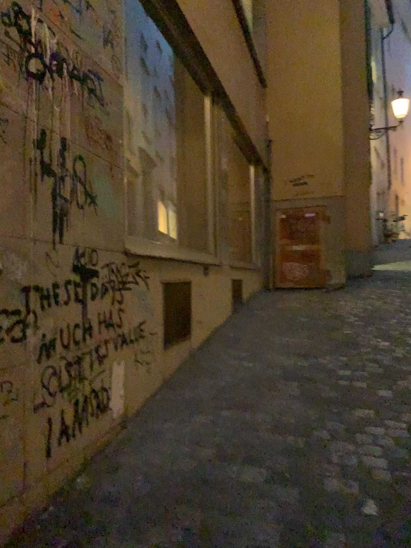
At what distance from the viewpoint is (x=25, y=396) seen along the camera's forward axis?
1.47 metres

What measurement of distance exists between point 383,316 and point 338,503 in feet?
10.4

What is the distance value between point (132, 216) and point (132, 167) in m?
0.25

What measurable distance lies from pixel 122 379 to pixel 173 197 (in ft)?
6.56

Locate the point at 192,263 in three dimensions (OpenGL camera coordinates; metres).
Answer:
(-0.09, 0.03, -3.32)

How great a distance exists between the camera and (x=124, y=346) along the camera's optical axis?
85.9 inches

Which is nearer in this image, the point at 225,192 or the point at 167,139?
the point at 167,139

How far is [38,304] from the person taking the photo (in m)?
1.54

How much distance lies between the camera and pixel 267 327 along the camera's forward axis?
416 cm

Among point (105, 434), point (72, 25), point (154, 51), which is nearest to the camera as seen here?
point (72, 25)

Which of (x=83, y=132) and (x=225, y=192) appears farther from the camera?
(x=225, y=192)

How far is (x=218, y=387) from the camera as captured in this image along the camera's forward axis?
272cm

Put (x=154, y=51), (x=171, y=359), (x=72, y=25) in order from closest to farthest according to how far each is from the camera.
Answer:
(x=72, y=25) < (x=171, y=359) < (x=154, y=51)

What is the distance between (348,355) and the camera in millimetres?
3234

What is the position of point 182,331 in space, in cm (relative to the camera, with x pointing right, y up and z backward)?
(-15, -43, -306)

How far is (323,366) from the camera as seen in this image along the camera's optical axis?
9.90ft

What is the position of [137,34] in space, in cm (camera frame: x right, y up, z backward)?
(-44, 154, -300)

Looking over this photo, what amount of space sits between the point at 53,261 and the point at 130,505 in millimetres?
896

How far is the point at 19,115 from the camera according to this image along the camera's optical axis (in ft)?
4.82

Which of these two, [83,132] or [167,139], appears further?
[167,139]

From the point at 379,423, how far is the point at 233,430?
0.68m

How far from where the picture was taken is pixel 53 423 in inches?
63.4

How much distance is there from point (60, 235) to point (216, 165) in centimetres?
283
